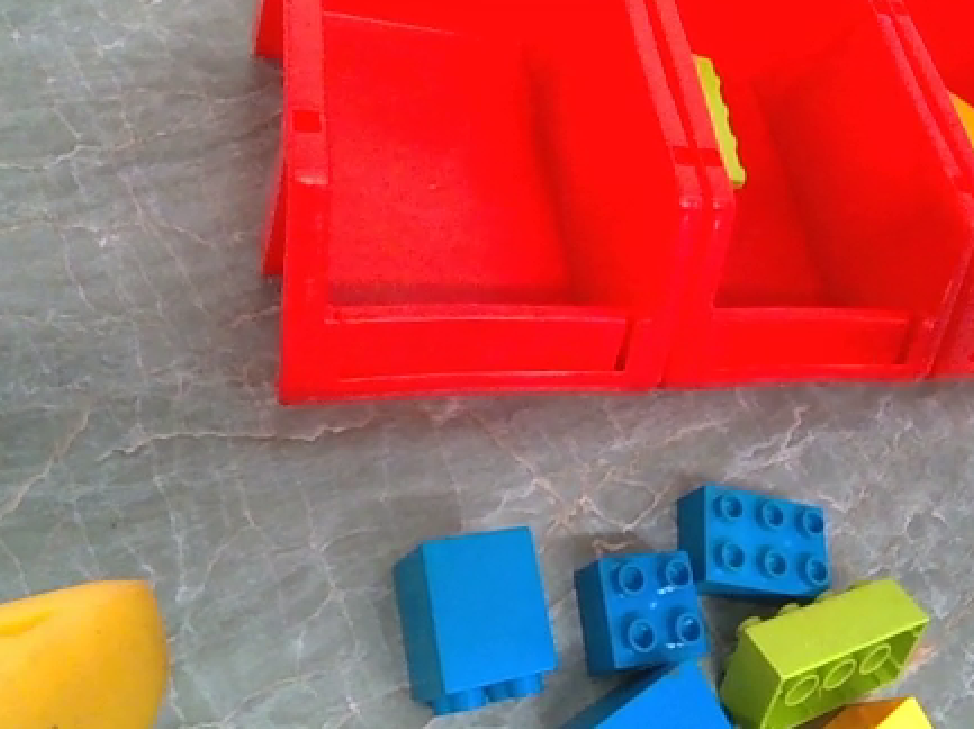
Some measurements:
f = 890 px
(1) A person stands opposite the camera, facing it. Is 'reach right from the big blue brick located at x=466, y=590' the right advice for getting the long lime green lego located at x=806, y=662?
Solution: no
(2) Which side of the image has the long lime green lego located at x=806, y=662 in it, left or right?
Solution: right
